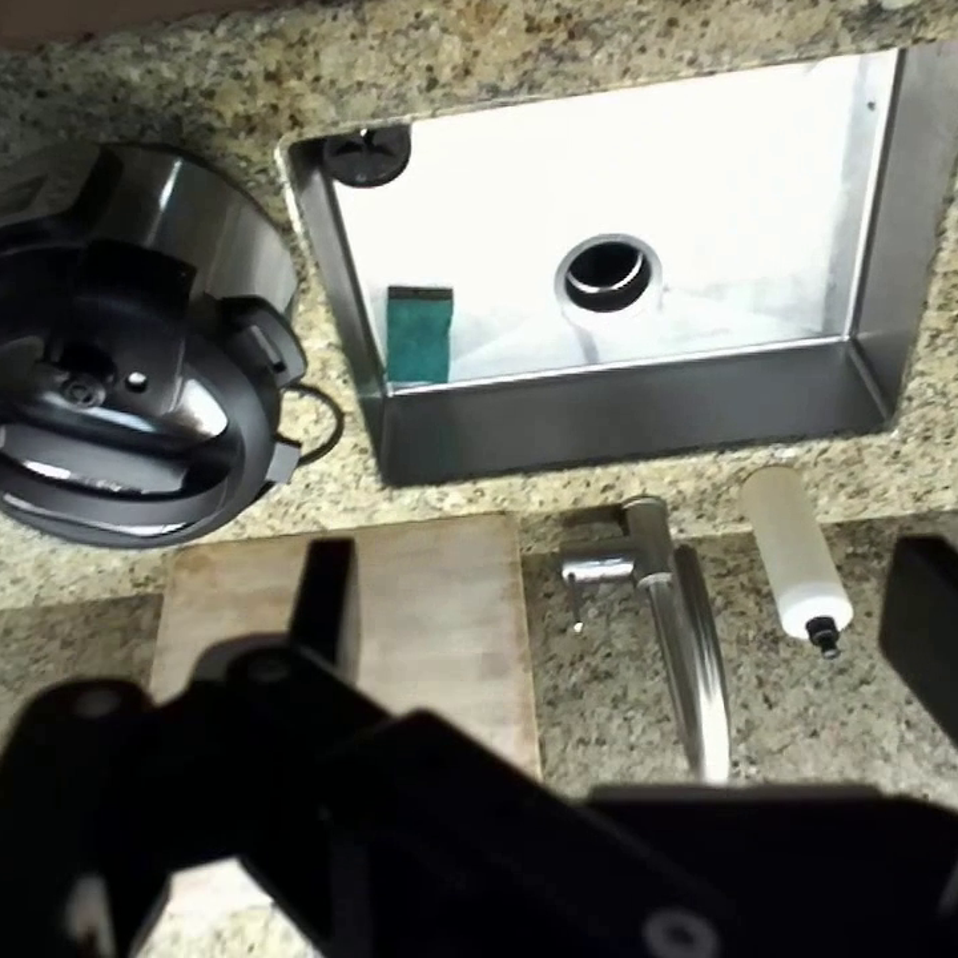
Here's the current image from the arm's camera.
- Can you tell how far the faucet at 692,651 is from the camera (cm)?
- 85.2 centimeters
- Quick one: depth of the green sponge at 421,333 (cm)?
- 96.9 centimeters
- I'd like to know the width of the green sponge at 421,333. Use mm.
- 64 millimeters
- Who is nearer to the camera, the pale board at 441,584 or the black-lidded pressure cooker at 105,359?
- the black-lidded pressure cooker
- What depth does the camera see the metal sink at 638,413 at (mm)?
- 986 millimeters
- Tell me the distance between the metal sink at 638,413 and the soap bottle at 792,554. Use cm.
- 20.3 centimeters
